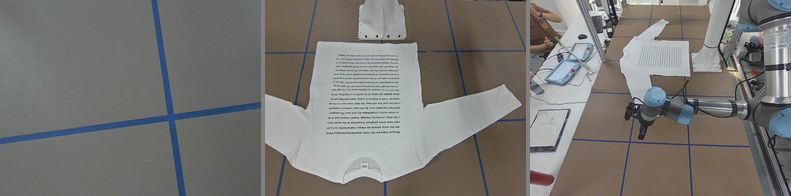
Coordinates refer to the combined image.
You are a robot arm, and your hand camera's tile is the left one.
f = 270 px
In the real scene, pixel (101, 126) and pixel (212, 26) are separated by 243 mm, point to point.
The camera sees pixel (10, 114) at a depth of 447 mm.
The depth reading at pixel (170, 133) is 408 mm.
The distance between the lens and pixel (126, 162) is 406 mm.
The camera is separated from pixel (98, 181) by 406 mm.
